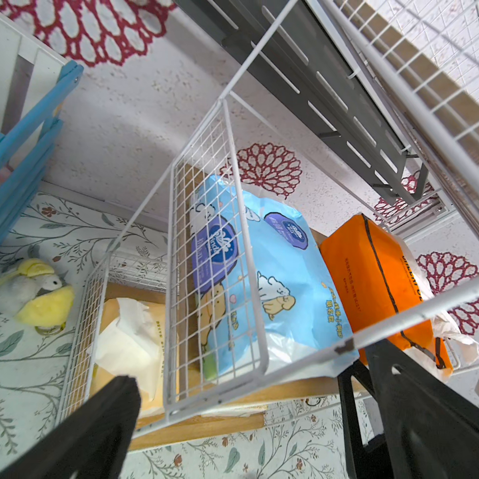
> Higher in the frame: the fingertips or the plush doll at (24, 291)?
the plush doll at (24, 291)
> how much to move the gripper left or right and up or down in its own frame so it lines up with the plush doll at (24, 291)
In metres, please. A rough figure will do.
left: 0.25, down: 0.08
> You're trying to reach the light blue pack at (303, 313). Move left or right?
right
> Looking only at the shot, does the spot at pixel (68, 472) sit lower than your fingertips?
yes
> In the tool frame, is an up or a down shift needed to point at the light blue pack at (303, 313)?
down
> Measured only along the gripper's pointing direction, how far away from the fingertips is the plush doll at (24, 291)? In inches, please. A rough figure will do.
6
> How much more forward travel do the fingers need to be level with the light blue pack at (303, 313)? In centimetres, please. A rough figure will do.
7
